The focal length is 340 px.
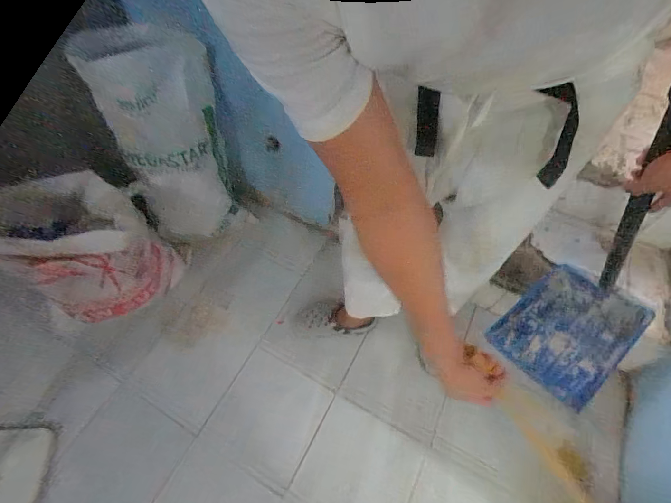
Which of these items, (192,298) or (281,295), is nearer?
(192,298)

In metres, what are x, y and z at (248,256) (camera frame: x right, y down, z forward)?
(-0.328, 0.021, 1.268)

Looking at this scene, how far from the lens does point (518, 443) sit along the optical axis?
3.149 ft

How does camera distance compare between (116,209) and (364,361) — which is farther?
(364,361)

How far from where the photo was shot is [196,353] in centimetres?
109.0

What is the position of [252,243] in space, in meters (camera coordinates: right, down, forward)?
(-0.317, -0.031, 1.288)

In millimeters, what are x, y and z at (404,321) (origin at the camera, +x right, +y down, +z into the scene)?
(226, 230, 1110)

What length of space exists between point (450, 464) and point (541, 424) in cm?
29.9

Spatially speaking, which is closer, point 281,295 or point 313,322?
point 313,322

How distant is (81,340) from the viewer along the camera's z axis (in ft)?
2.853

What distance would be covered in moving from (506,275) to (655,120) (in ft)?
1.841

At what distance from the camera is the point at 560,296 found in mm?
824

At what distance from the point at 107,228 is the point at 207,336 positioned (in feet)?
1.576

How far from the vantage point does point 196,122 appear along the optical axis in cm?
94.2

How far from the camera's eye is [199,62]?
2.956ft

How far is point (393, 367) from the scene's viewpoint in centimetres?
105.1

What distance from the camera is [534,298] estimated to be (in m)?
0.839

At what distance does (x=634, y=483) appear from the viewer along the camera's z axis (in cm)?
86.1

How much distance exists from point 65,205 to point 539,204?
0.889 meters

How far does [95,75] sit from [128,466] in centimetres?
107.3

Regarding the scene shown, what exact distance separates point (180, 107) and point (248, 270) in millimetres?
592
